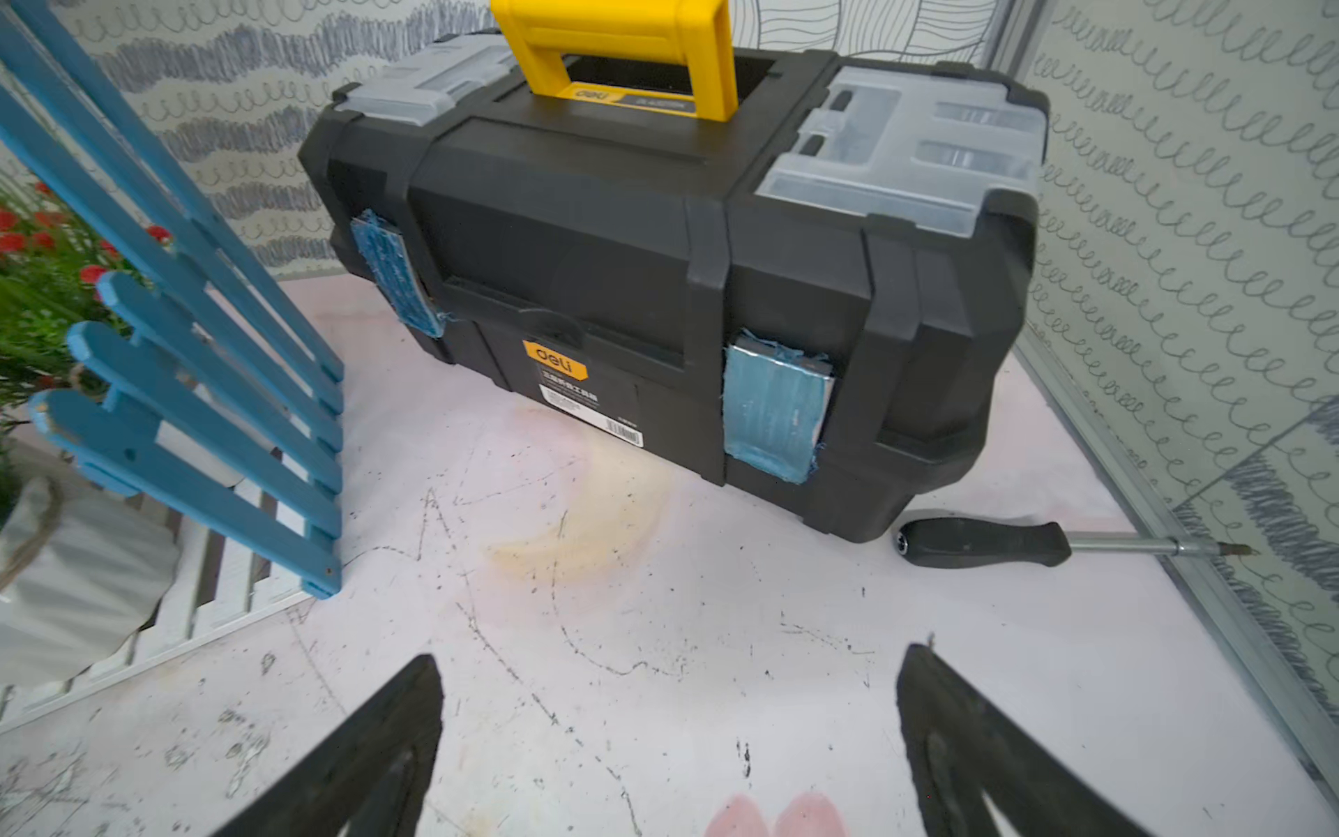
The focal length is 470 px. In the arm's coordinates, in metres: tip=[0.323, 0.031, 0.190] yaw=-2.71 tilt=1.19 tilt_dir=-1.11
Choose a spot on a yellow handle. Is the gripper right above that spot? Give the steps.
Yellow handle: pixel (644, 30)
Where the gripper would land: (694, 781)
Gap right in the image ~ -0.005 m
Gap up in the image ~ 0.225 m
Image right, in the arm's axes = (cos(yaw), sin(yaw)) = (cos(-2.71), sin(-2.71)) = (-0.908, -0.418)
Image up, in the arm's axes = (-sin(yaw), cos(yaw)) = (0.418, -0.908)
Move = gap right * image right + gap up * image up = -0.005 * (-0.908, -0.418) + 0.225 * (0.418, -0.908) = (0.099, -0.202) m
Target = tip + move = (0.323, 0.031) + (0.099, -0.202) = (0.422, -0.171) m
Length of the move = sqrt(0.099**2 + (-0.202)**2) = 0.225 m
Lined up (within 0.02 m)? 0.225 >= 0.02, so no
